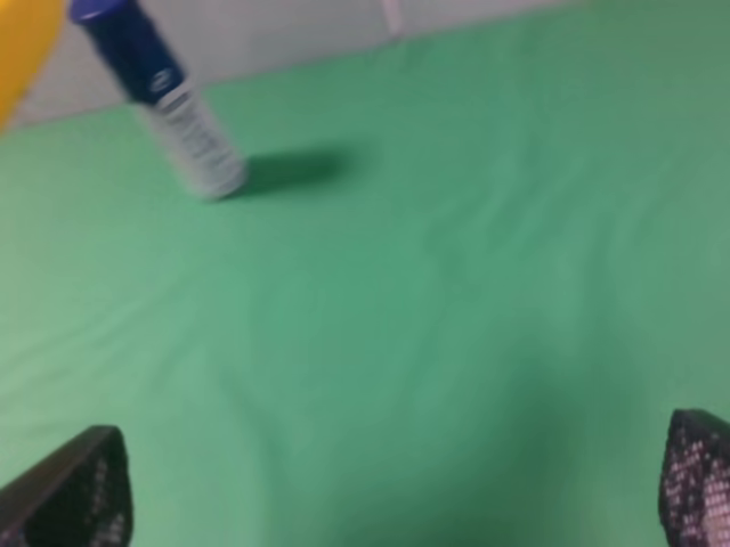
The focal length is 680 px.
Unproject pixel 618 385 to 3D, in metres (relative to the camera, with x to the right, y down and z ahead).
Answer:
(0.139, 0.059, 0.377)

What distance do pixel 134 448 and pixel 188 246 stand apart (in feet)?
0.556

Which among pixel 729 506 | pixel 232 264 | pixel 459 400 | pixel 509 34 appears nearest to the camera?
pixel 729 506

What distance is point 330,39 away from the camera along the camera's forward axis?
0.649 meters

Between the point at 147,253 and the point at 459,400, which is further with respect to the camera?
the point at 147,253

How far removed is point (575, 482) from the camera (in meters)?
0.351

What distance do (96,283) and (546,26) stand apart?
43.6 centimetres

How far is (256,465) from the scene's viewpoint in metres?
0.408

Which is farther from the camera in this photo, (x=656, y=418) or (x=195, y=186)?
(x=195, y=186)

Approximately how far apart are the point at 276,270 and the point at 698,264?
0.277 m

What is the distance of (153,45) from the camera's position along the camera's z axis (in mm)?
472

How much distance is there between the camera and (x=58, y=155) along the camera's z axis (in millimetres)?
680

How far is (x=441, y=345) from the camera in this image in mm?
424

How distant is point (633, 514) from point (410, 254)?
0.711ft

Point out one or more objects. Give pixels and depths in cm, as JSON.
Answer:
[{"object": "bottle", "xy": [170, 108], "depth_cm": 49.9}]

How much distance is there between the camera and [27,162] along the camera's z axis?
0.687 meters

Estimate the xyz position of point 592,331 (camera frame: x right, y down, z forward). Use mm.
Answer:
(134, 31, 403)

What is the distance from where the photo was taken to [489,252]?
1.509ft
